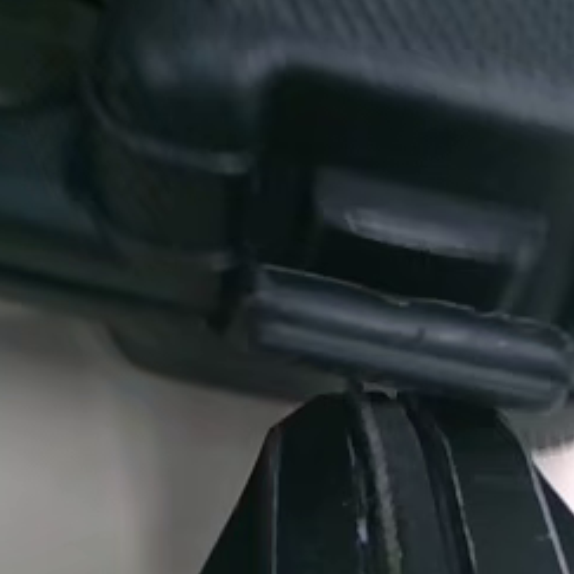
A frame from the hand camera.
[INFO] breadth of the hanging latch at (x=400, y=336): 2 cm
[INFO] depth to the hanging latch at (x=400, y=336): 7 cm
